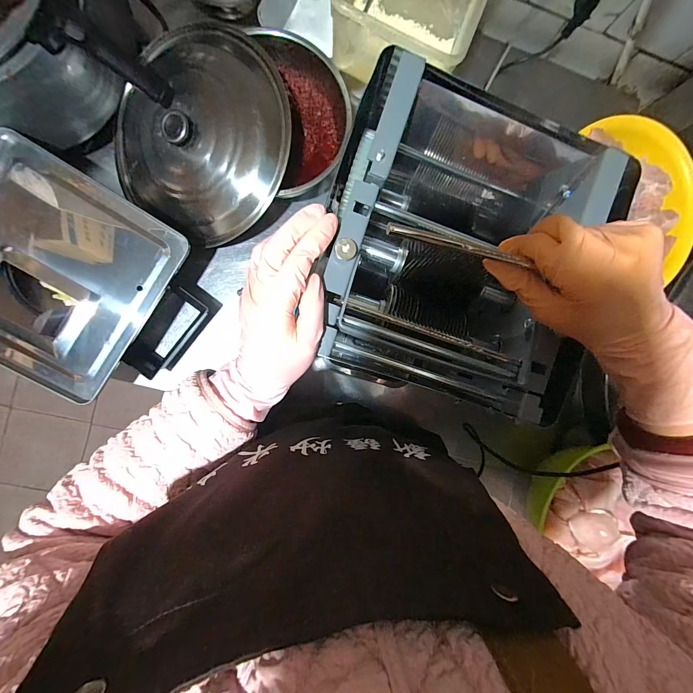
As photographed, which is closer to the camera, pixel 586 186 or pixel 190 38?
pixel 586 186

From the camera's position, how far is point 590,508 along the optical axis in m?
0.551

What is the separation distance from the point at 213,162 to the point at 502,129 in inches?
16.08

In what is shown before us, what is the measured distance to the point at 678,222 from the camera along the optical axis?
0.567 metres

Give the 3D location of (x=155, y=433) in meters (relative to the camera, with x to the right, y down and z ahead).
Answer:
(-0.162, 0.074, 0.265)

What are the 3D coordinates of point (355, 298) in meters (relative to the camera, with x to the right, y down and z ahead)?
(0.010, -0.054, 0.352)

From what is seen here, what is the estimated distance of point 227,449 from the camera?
27.7cm

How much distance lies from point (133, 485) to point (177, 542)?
0.119m

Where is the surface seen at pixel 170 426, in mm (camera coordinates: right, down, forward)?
(-147, 67, 263)

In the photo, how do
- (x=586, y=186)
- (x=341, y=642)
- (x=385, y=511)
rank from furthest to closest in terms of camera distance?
(x=586, y=186)
(x=385, y=511)
(x=341, y=642)

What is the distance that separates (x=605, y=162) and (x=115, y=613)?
49.3 cm

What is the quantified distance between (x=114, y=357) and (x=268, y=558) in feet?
1.438

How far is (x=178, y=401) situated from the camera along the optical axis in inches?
10.76

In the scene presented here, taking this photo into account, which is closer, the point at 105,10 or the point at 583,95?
the point at 105,10

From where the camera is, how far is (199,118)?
0.463m

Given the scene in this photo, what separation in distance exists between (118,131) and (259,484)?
0.634m

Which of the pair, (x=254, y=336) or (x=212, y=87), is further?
(x=212, y=87)

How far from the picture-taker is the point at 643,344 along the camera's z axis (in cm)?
22.9

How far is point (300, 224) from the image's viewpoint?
257 millimetres

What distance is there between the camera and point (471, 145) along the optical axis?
425 millimetres

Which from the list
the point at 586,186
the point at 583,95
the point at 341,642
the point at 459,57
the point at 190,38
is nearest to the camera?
the point at 341,642

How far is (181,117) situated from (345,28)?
0.259 metres

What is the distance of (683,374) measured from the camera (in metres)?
0.228
